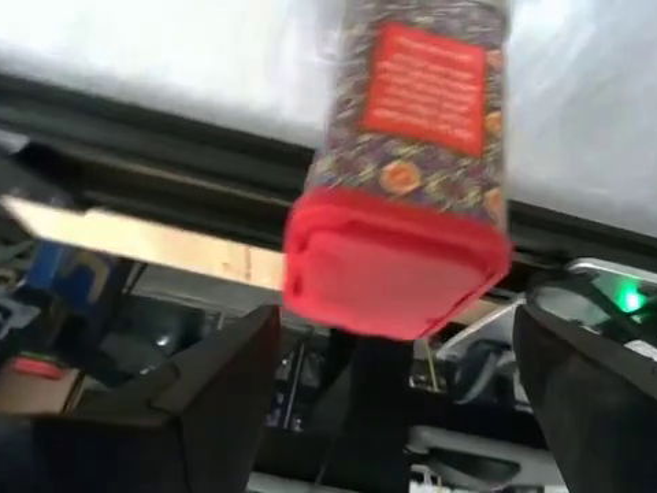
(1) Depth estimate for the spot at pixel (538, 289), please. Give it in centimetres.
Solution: 21.4 cm
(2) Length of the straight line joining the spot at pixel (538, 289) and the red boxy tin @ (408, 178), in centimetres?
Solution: 16.3 cm
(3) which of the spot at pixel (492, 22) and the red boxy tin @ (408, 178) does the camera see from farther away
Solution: the spot at pixel (492, 22)
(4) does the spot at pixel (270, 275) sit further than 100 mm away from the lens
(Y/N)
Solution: Y
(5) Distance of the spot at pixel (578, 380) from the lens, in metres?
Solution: 0.075 m
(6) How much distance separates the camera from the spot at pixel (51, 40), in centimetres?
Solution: 16.1 cm
